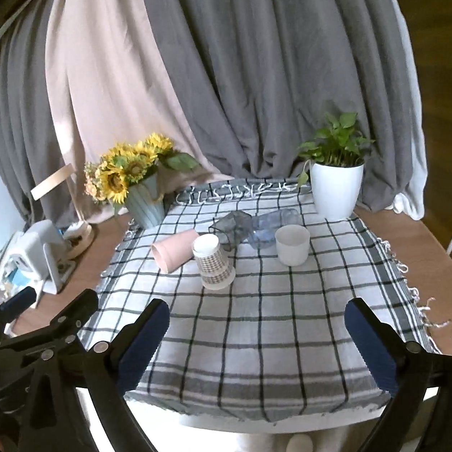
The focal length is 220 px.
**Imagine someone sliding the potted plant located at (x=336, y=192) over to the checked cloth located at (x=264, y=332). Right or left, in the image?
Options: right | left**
left

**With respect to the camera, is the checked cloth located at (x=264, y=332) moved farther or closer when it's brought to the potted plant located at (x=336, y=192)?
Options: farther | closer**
farther

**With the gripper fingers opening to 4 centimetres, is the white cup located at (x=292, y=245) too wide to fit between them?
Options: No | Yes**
Yes

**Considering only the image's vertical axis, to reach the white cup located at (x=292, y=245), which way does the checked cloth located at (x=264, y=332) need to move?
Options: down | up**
up

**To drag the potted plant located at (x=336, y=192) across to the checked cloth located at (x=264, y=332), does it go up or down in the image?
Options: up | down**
down

